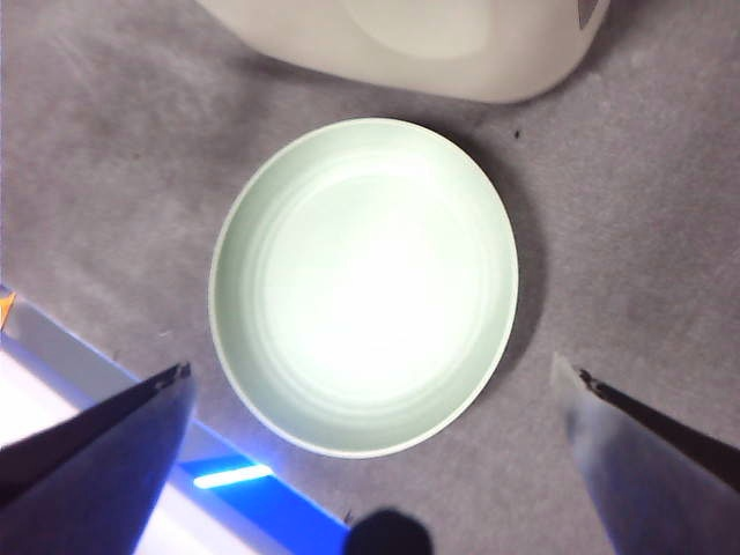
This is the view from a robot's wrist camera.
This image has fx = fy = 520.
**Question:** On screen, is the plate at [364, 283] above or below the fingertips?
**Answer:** above

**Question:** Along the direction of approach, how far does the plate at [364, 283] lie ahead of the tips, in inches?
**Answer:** 7.4 inches

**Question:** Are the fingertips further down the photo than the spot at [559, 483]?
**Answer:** no

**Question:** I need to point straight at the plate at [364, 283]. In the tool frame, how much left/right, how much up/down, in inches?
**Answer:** left by 0.3 inches / down by 2.0 inches

